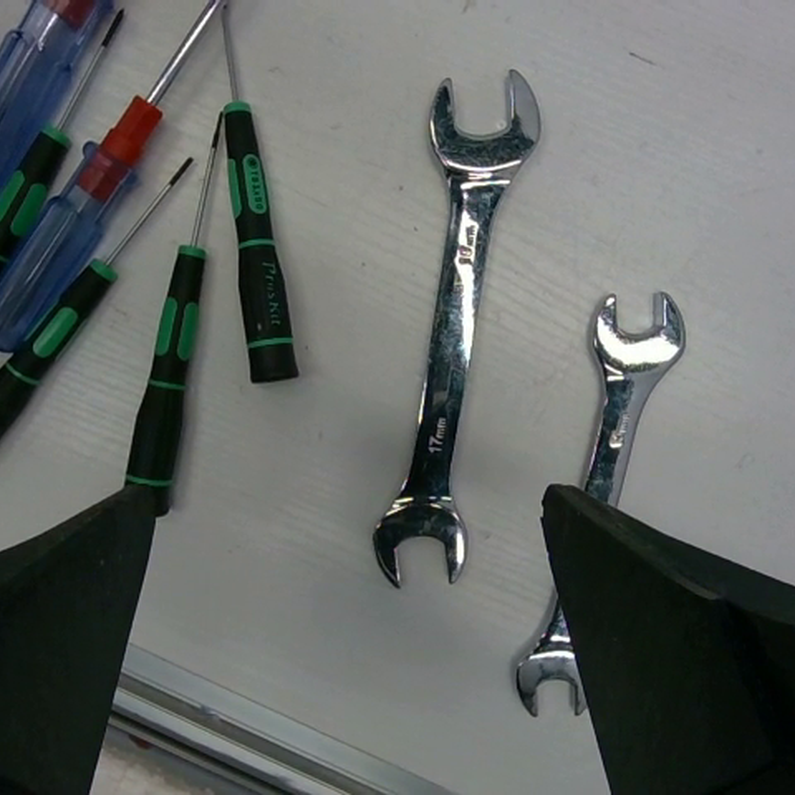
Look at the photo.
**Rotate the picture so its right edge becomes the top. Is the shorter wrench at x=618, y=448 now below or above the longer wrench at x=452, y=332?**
Above

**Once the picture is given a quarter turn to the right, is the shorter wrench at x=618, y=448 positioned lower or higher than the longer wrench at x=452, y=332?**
Lower

